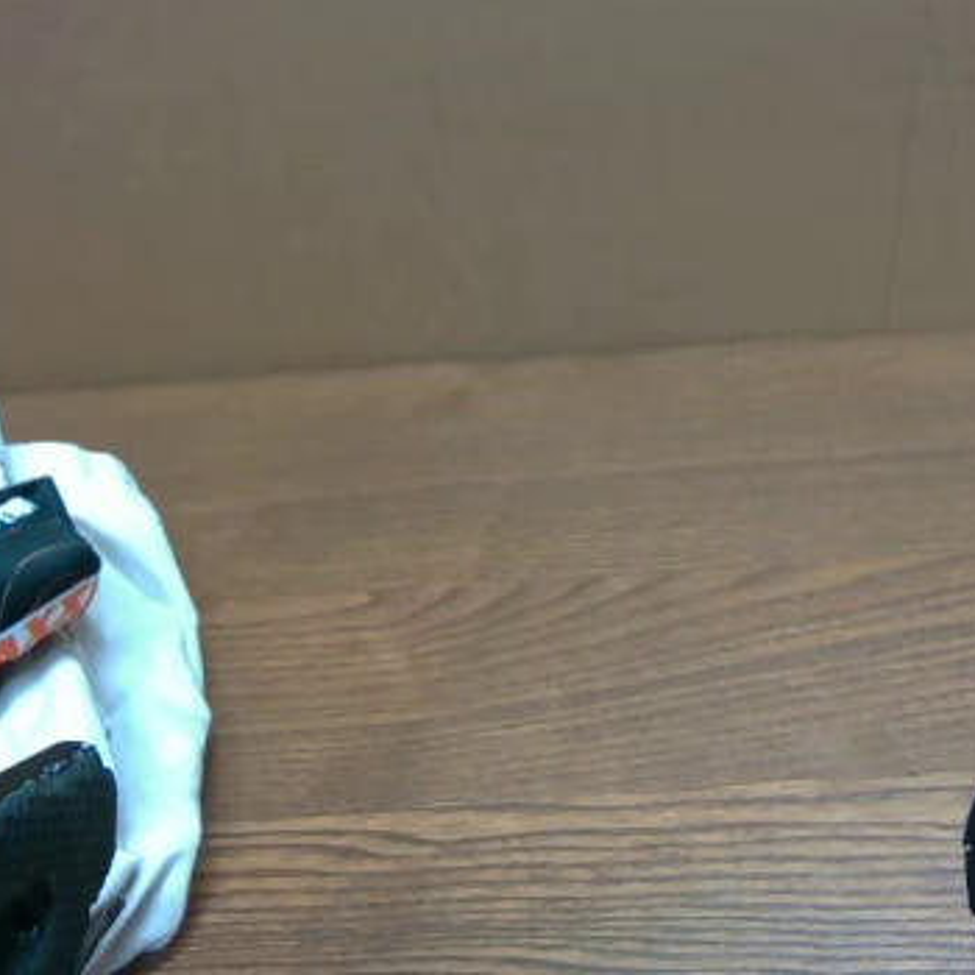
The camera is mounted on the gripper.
What about the garment at [151, 711], within 10 cm of the jaw tips? (yes/no)
Answer:
no
